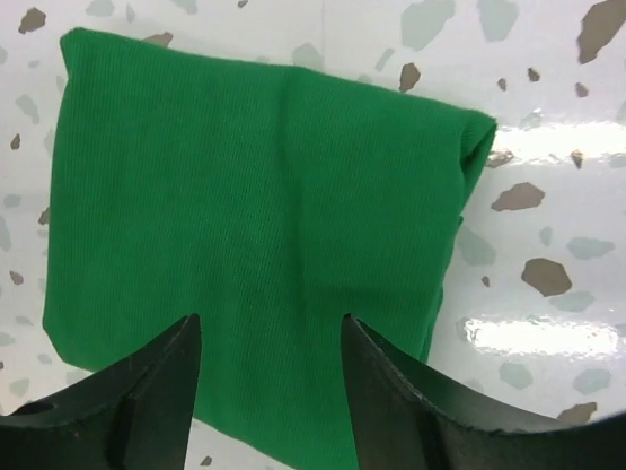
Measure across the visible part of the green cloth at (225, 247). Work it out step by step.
Actual size ≈ 18.1 cm
Opposite edges: (51, 194), (436, 312)
Size in pixels = √((436 − 51)² + (312 − 194)²) = 403 px
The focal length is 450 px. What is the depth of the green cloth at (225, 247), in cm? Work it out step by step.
Distance = focal length × actual size ÷ size in pixels = 450 × 18.1 ÷ 403 = 20.2 cm
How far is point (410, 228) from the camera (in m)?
0.18
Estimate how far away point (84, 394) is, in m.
0.08
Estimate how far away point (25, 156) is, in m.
0.26
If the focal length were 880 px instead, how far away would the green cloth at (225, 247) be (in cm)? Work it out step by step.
Distance = focal length × actual size ÷ size in pixels = 880 × 18.1 ÷ 403 = 39.5 cm
